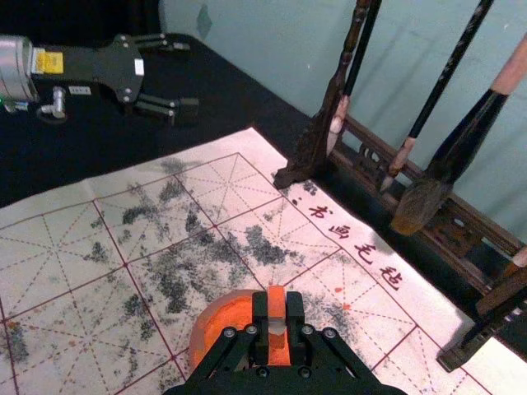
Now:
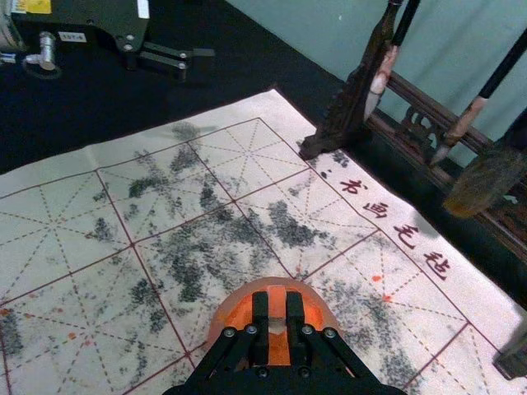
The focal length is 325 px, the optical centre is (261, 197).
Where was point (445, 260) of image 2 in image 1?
[398, 273]
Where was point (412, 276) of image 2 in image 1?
[369, 288]
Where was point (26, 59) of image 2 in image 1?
[41, 109]
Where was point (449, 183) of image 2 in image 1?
[395, 206]
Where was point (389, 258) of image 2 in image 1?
[350, 272]
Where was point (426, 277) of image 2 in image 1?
[382, 288]
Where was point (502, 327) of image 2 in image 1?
[445, 328]
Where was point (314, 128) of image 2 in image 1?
[286, 162]
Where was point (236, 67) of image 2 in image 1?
[219, 109]
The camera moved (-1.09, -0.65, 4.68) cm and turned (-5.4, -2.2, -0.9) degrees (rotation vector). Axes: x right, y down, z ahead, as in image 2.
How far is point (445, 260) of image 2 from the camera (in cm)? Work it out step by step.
Same point in image 1: (398, 273)
Lens distortion: small
With the camera's turn undone = (398, 273) rotated by (5.4, 2.2, 0.9) degrees = (409, 245)
Shift in x = 409 - 445 = -36 px
Pixels from centre = 409 - 261 = 148 px
Depth = (focal length * move right - pixels from centre * move ahead) / shift = (325 * (-1.09) - 148 * 4.68) / (-36) = (-354.25 - 692.64) / (-36) = -1046.89 / (-36) = 29.1 cm
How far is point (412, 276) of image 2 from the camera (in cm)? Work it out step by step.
Same point in image 1: (369, 288)
Lens distortion: small
With the camera's turn undone = (369, 288) rotated by (5.4, 2.2, 0.9) degrees = (379, 258)
Shift in x = 379 - 412 = -33 px
Pixels from centre = 379 - 261 = 118 px
Depth = (focal length * move right - pixels from centre * move ahead) / shift = (325 * (-1.09) - 118 * 4.68) / (-33) = (-354.25 - 552.24) / (-33) = -906.49 / (-33) = 27.5 cm
